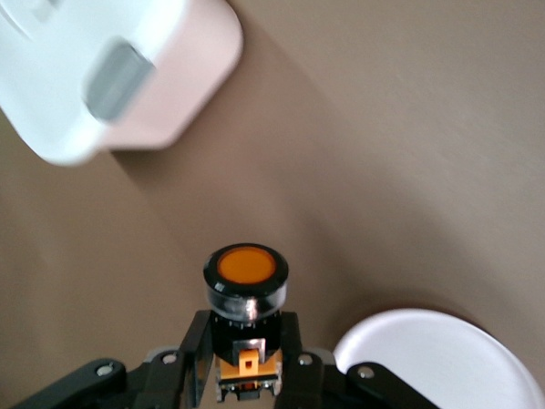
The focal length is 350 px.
> Which is nearer in depth, point [115, 332] or point [169, 91]?
A: point [169, 91]
B: point [115, 332]
A
> Quick one: depth of point [61, 244]?
A: 0.551 m
B: 0.284 m
A
> Determine whether point [195, 80] is positioned at a distance of less than 0.2 m from the camera.
A: No
B: Yes
A
> distance from point [169, 91] to point [411, 297]?
A: 0.539 m
B: 0.174 m
C: 0.307 m
C
> nearer the camera? point [411, 297] or point [155, 58]
A: point [411, 297]
B: point [155, 58]
B
> What's the camera depth reading for point [336, 193]?
A: 0.371 m
B: 0.614 m
A
> Kindly provide the distance between point [61, 244] and point [115, 332].
A: 0.165 m
B: 0.360 m
C: 0.075 m
D: 0.788 m
A
